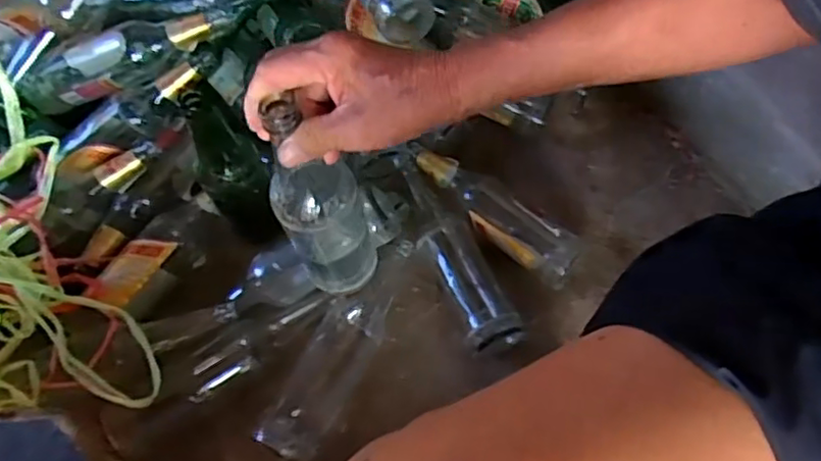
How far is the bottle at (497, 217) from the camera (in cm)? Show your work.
Endpoints: (415, 157), (571, 268)
Real size ~ 24.1 cm
Size in the image = sqrt((571 - 415)**2 + (268 - 157)**2) = 191 px
Focal length ~ 630 px
Depth = focal length * real size / size in the image = 630 * 24.1 / 191 = 79.5 cm
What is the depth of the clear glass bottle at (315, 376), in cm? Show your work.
Endpoints: (377, 293), (278, 455)
Real size ~ 21.2 cm
Size in the image = sqrt((377 - 278)**2 + (455 - 293)**2) = 190 px
Depth = focal length * real size / size in the image = 630 * 21.2 / 190 = 70.3 cm
